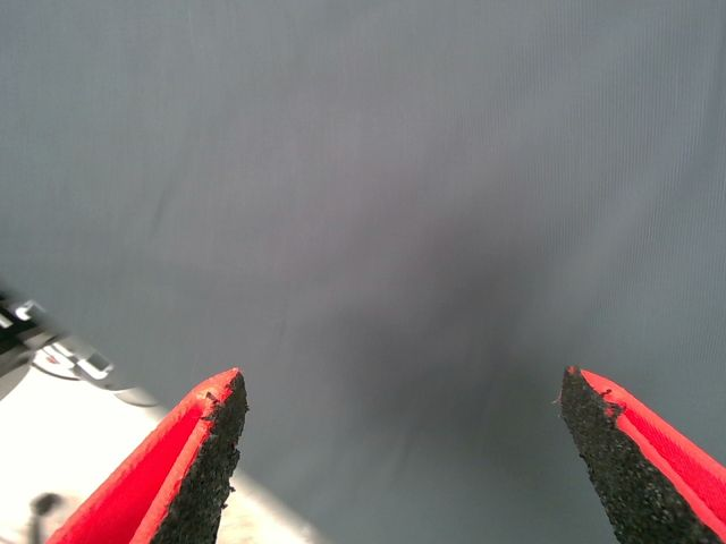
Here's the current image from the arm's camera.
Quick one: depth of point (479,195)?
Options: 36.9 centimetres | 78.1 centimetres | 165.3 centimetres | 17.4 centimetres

17.4 centimetres

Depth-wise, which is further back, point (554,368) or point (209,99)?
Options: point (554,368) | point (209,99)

point (554,368)

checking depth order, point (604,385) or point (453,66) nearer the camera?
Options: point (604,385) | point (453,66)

point (604,385)

